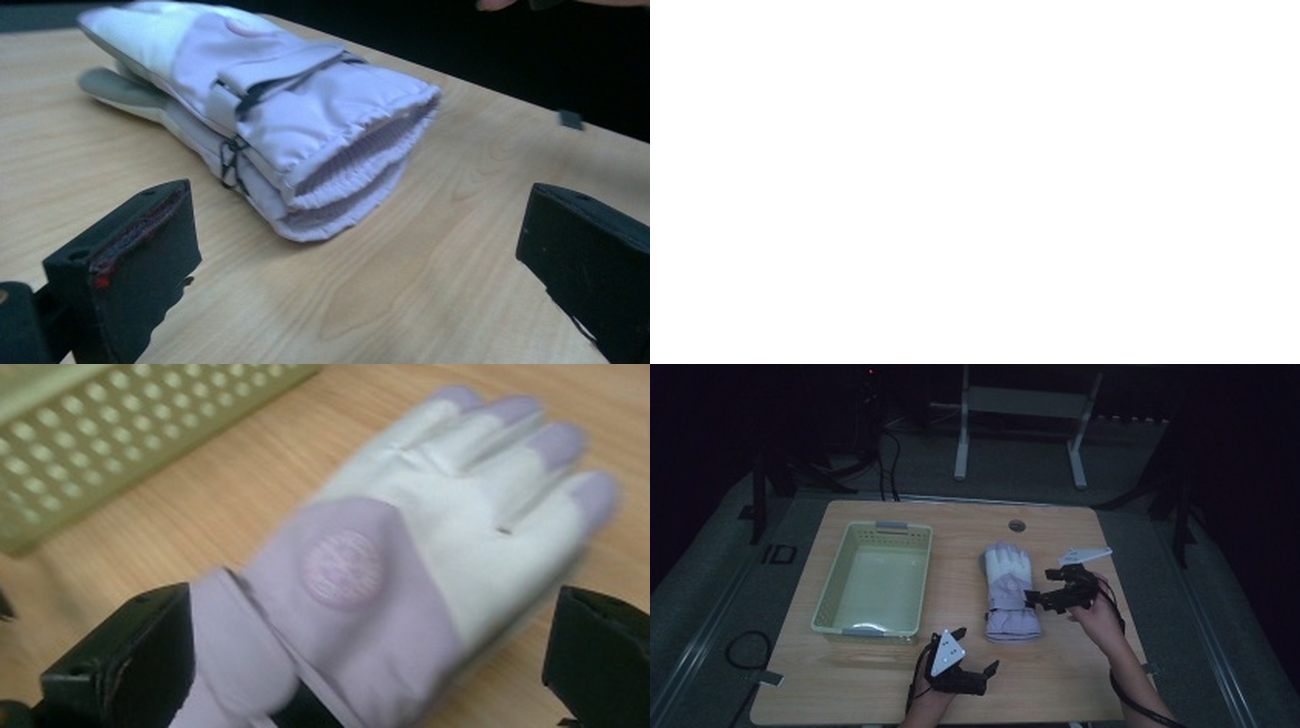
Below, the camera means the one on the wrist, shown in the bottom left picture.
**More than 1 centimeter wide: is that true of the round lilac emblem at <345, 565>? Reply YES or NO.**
YES.

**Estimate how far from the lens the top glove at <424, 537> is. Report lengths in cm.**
~17.2 centimeters.

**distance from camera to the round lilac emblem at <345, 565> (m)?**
~0.161 meters.

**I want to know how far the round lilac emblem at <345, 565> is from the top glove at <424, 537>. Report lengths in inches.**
~1.3 inches.

